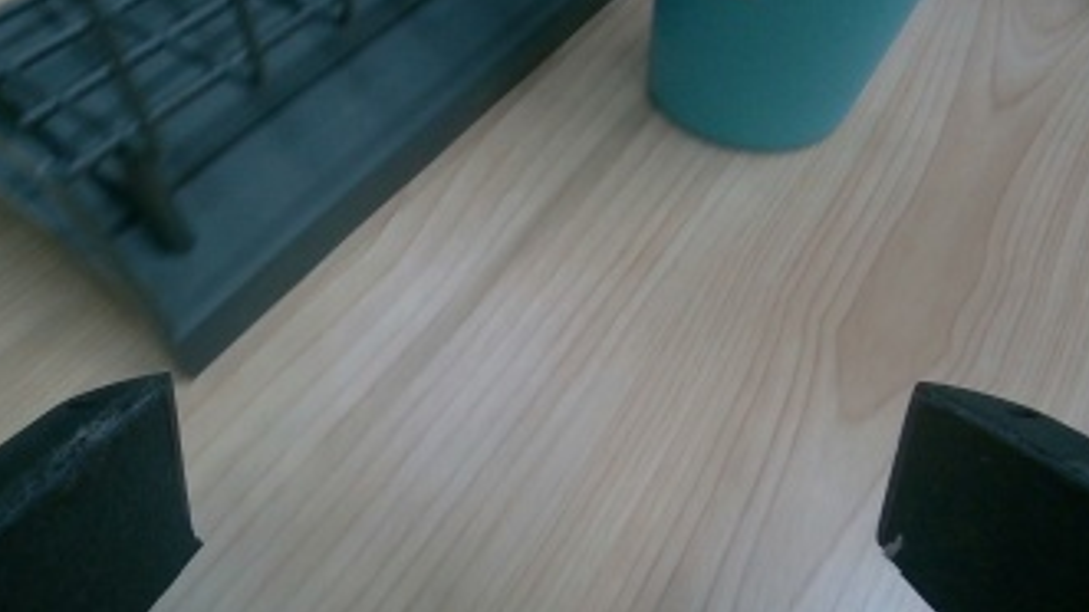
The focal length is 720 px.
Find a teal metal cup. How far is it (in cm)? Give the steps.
Pixel: (764, 51)
Endpoints: (653, 69), (873, 69)
Size in the image = 873 − 653 = 220 px
Real size ≈ 5.5 cm
Distance from the camera = focal length × real size / size in the image = 720 × 5.5 / 220 = 18.0 cm
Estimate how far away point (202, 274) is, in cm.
15.9
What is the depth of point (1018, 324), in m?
0.166
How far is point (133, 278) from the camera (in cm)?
15.4
